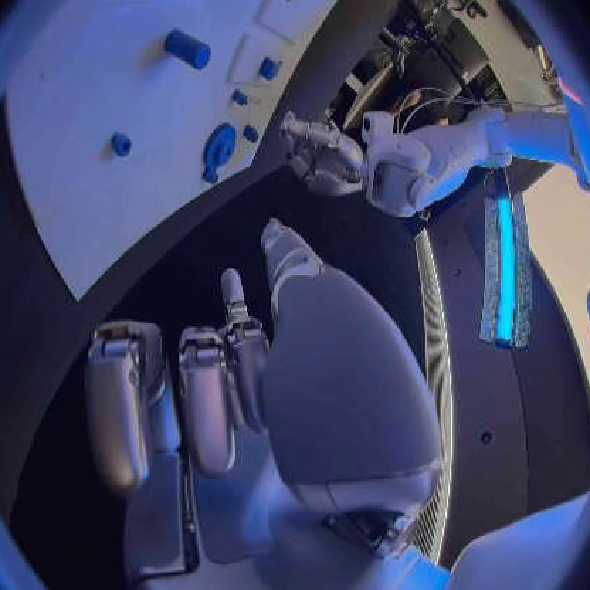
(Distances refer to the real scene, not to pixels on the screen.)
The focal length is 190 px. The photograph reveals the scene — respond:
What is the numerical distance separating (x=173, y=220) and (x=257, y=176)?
30.0cm

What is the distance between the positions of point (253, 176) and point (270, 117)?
17.5cm

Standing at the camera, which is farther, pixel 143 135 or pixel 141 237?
pixel 141 237

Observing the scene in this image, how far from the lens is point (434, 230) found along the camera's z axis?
216.4 centimetres

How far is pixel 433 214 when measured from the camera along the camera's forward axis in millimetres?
2229

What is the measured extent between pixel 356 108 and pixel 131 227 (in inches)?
68.16

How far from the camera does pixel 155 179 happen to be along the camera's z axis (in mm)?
168

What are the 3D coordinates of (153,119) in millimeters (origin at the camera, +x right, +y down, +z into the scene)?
(-121, -127, 114)

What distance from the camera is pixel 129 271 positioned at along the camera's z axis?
0.723ft

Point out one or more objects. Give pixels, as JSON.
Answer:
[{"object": "board", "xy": [78, 98]}]

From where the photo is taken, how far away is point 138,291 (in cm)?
26.2

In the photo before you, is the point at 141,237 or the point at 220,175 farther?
the point at 220,175

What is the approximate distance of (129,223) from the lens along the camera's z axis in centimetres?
16.5

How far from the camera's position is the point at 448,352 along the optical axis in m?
1.24

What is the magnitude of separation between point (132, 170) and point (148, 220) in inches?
3.12

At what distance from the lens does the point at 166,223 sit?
0.25 meters

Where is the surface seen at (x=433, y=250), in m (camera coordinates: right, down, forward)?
(1.722, -0.464, 2.017)
